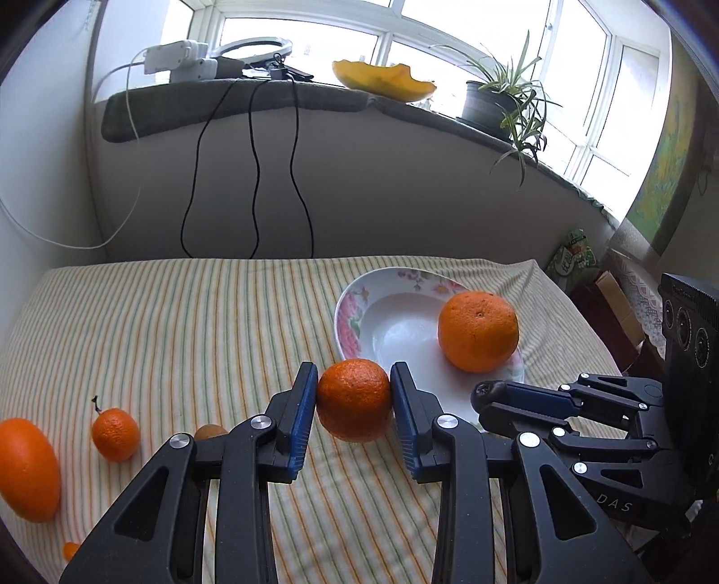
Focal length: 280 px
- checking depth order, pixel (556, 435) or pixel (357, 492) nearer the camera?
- pixel (556, 435)
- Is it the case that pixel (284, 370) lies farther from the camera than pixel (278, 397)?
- yep
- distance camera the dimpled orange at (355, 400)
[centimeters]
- ~10.4 centimetres
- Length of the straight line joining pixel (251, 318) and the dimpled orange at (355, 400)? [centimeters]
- ~15.5 centimetres
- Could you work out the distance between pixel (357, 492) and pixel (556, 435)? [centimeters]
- ~12.0 centimetres
